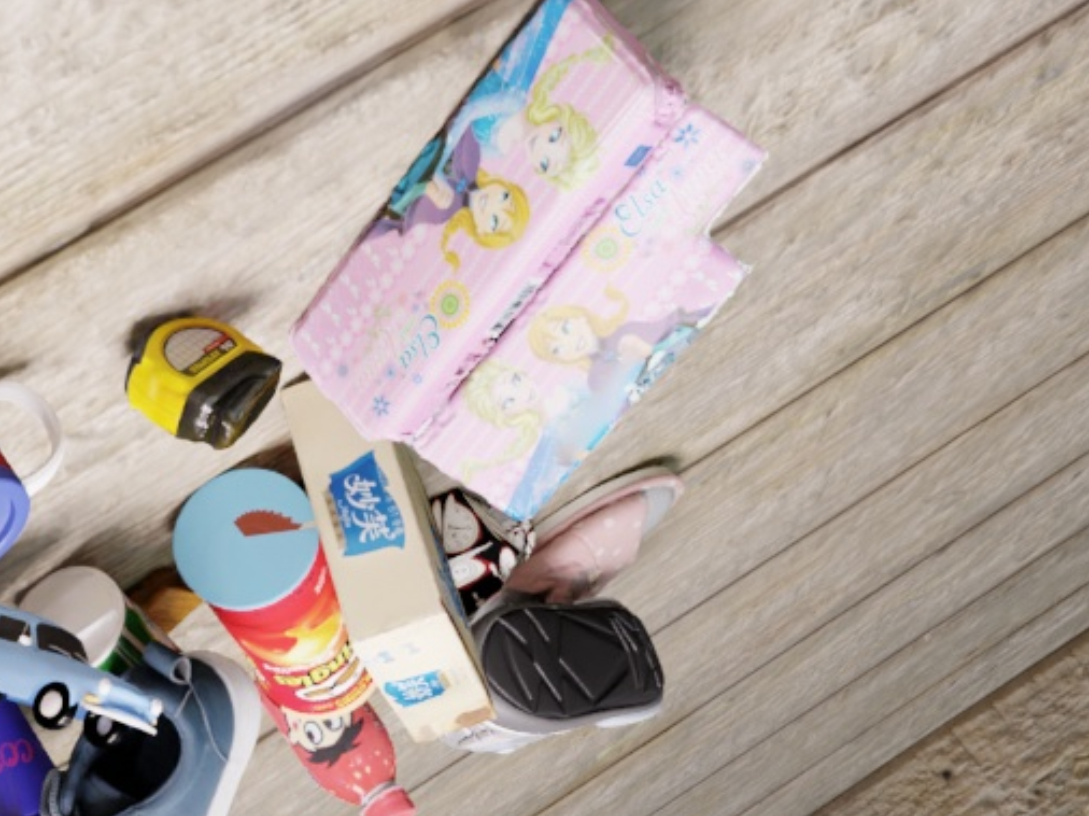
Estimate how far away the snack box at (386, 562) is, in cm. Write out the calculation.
Opposite edges: (311, 380), (423, 742)
Physical span parallel to the image plane: about 21.3 cm
Apparent span = sqrt((423 - 311)^2 + (742 - 380)^2) = 379 px
Focal length: about 1970 px
Depth = focal length * physical span / apparent span = 1970 * 21.3 / 379 = 110.7 cm
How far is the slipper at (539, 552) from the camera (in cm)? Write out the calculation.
Opposite edges: (428, 518), (682, 488)
Physical span parallel to the image plane: about 18.7 cm
Apparent span = sqrt((682 - 428)^2 + (518 - 488)^2) = 256 px
Depth = focal length * physical span / apparent span = 1970 * 18.7 / 256 = 143.9 cm
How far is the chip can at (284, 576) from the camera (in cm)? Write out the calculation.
Opposite edges: (224, 471), (306, 717)
Physical span parallel to the image plane: about 15.3 cm
Apparent span = sqrt((306 - 224)^2 + (717 - 471)^2) = 259 px
Depth = focal length * physical span / apparent span = 1970 * 15.3 / 259 = 116.4 cm
